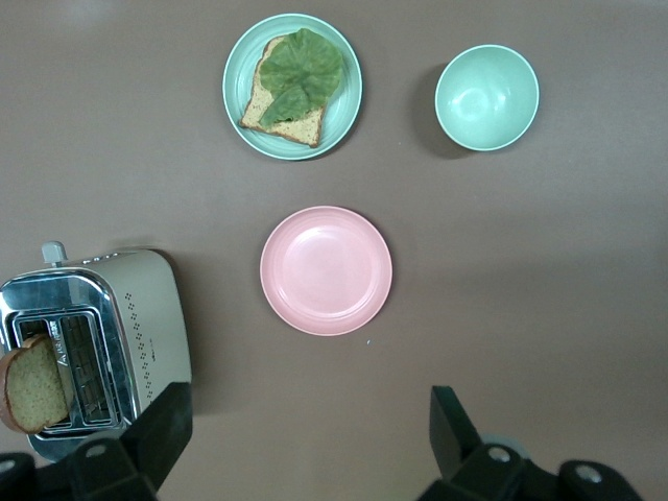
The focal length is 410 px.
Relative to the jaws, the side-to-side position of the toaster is two hundred sixty-one millimetres left.
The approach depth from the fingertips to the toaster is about three hundred eight millimetres.
